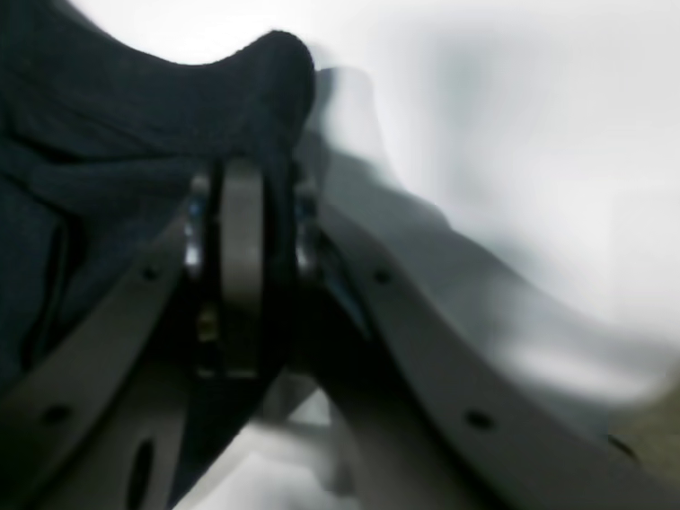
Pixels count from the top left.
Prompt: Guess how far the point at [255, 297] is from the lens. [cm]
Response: 9.3 cm

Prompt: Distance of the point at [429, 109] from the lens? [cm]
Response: 12.7 cm

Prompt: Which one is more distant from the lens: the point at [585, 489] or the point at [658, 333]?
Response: the point at [658, 333]

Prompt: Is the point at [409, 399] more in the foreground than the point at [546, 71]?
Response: yes

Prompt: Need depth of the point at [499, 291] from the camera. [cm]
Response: 13.2 cm

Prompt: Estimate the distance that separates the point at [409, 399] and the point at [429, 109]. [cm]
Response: 8.4 cm

